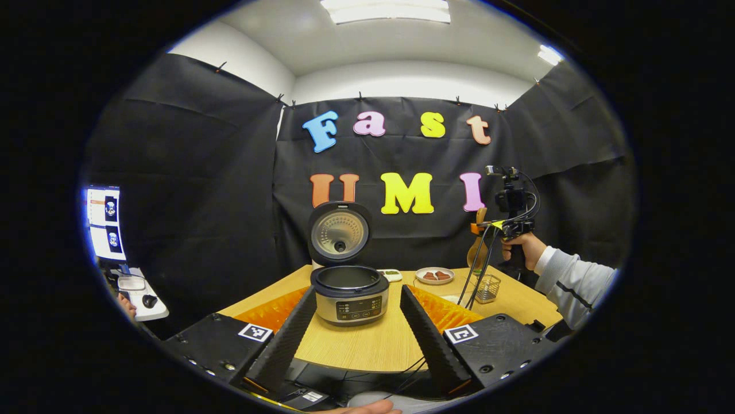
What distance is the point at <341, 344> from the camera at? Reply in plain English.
Looking through the camera, the point at <341, 344> is about 34.3 centimeters away.
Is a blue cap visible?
no
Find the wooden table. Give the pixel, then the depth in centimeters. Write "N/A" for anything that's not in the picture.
<367, 344>, 34.4 centimeters
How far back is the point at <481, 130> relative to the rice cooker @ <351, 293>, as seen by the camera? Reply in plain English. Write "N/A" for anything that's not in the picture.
The point at <481, 130> is more remote from the camera than the rice cooker @ <351, 293> by 67.3 centimeters.
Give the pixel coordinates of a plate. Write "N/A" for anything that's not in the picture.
<434, 275>
